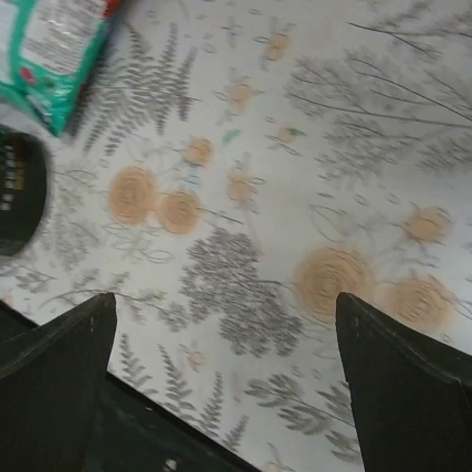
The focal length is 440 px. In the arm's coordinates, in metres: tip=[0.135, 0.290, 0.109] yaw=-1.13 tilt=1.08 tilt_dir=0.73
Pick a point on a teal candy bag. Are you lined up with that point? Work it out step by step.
Teal candy bag: pixel (44, 28)
Spot straight below the gripper: (308, 306)
Error right in the picture ≈ -0.170 m
Error up in the picture ≈ 0.191 m
Picture right, in the arm's axes = (cos(yaw), sin(yaw)) = (cos(-1.13), sin(-1.13)) = (0.427, -0.904)
Picture up, in the arm's axes = (-sin(yaw), cos(yaw)) = (0.904, 0.427)
Move = error right × picture right + error up × picture up = -0.170 × (0.427, -0.904) + 0.191 × (0.904, 0.427) = (0.100, 0.235) m
Target = tip + move = (0.135, 0.290) + (0.100, 0.235) = (0.235, 0.525) m
Length of the move = √(0.100² + 0.235²) = 0.255 m
Lined up (within 0.02 m)? 0.255 ≥ 0.02, so no
